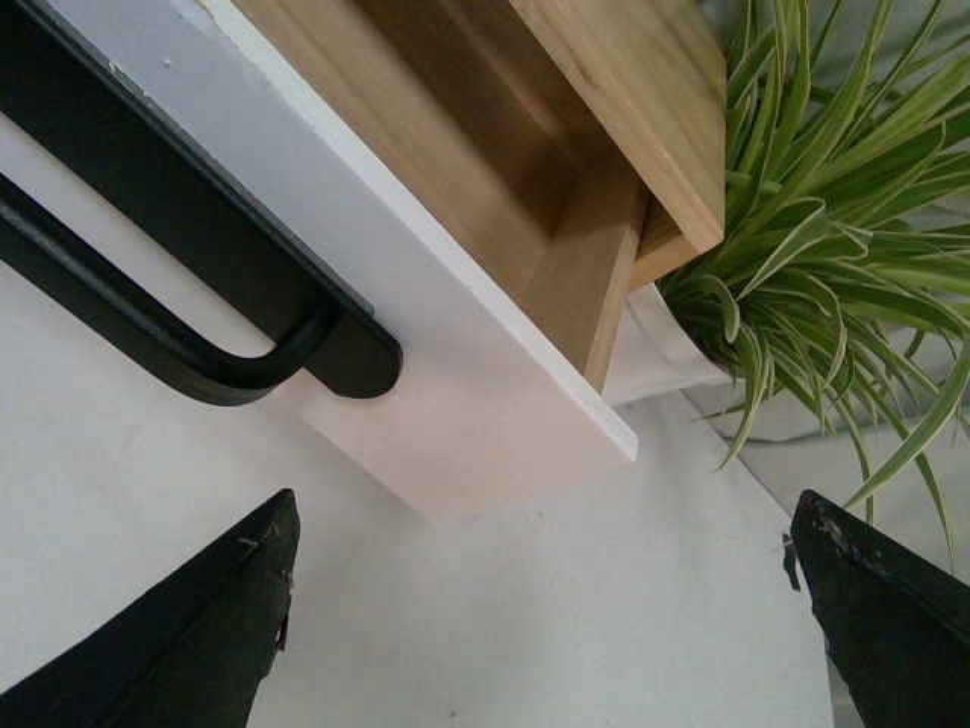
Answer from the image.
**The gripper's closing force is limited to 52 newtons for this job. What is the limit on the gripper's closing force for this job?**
The closing force is limited to 52 newtons.

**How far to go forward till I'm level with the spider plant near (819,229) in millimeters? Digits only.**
194

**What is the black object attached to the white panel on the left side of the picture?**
A handle

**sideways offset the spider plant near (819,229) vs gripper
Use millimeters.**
143 to the right

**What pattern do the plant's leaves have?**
Lengthwise stripes with pale edges

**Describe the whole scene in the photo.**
A small wooden unit with an open, empty drawer sits on a white surface, and the drawer's white front has a black handle. A leafy plant in a white pot stands behind it on the right. Two dark gripper fingers reach in from the bottom corners.

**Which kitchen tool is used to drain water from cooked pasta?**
A colander

